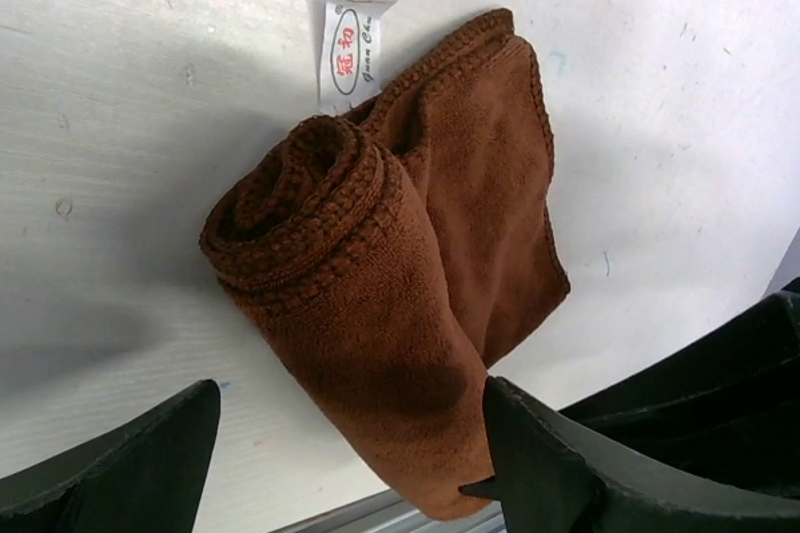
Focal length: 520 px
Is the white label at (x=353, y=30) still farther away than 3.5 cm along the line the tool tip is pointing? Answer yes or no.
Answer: Yes.
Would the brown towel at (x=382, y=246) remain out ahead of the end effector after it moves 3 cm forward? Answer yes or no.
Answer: No.
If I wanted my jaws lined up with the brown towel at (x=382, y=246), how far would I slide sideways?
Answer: 0.9 cm right.
